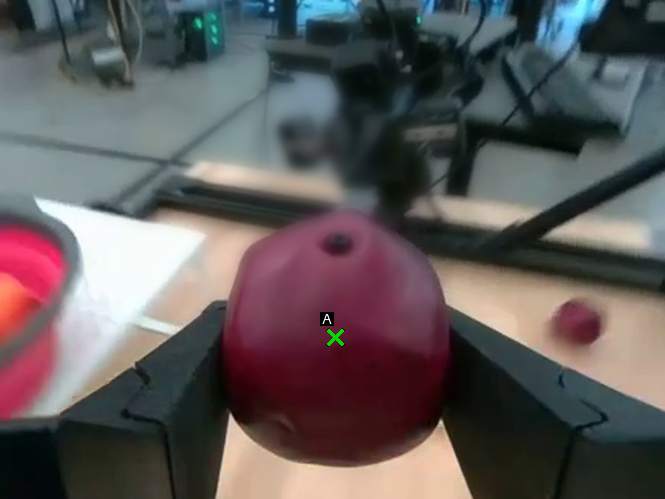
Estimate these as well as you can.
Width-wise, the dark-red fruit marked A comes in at 4.0 cm.
